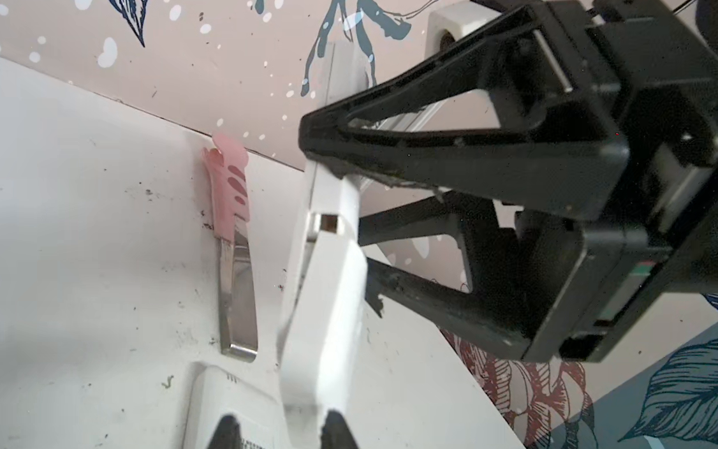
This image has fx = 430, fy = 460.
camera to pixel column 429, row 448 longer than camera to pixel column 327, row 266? yes
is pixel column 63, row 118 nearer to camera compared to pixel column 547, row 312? no
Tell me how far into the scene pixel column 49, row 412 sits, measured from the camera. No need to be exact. 0.16 metres
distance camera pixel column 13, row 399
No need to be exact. 0.16 metres
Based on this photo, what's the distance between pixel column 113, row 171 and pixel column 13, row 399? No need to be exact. 0.18 metres
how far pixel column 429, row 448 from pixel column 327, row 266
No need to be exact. 0.32 metres
